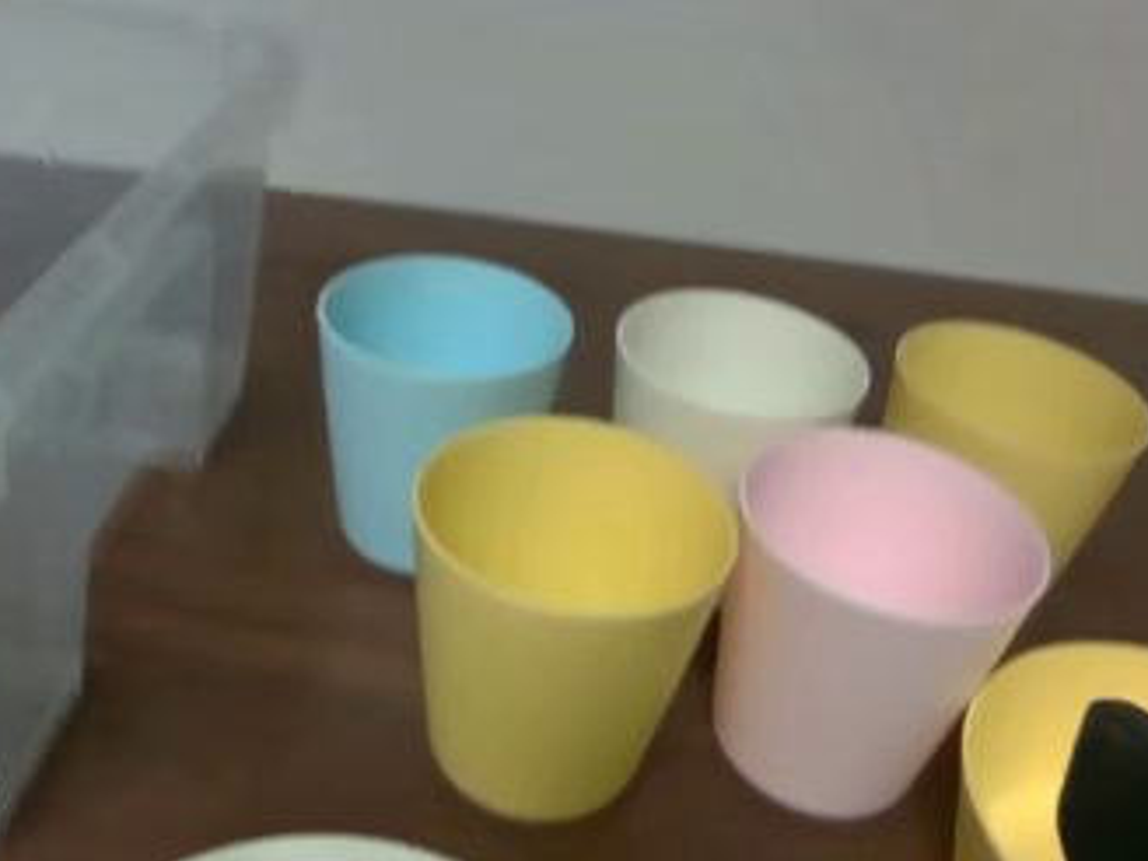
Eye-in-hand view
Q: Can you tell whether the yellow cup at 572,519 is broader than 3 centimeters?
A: Yep.
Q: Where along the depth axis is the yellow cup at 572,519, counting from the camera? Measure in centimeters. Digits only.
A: 29.6
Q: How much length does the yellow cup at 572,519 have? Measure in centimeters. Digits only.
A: 9.7
